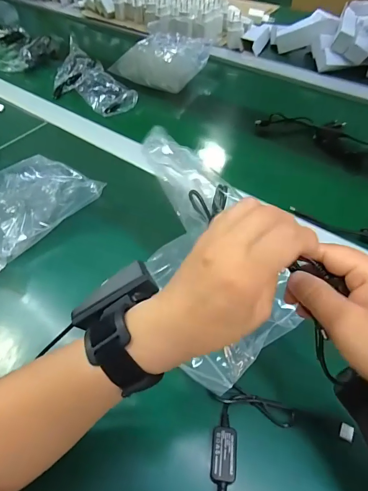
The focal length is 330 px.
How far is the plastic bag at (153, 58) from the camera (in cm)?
82.6
